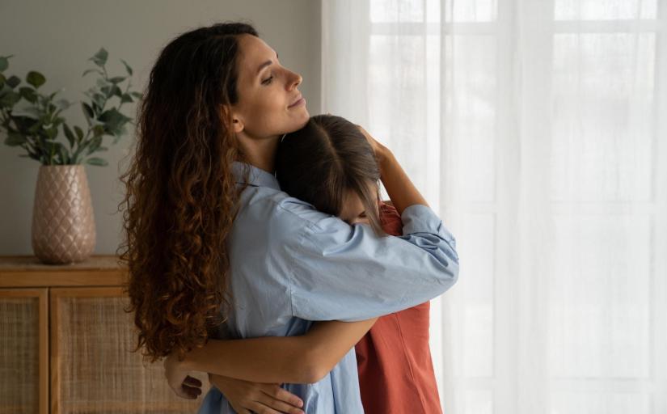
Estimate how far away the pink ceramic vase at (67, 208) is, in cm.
252.9
